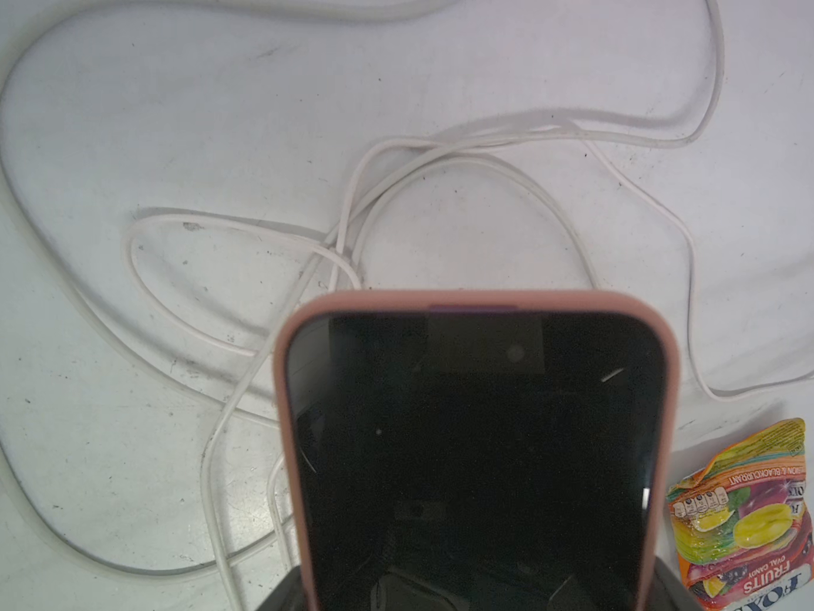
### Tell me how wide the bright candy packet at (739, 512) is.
Around 11.0cm across.

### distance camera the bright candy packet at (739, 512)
That's 29.4cm.

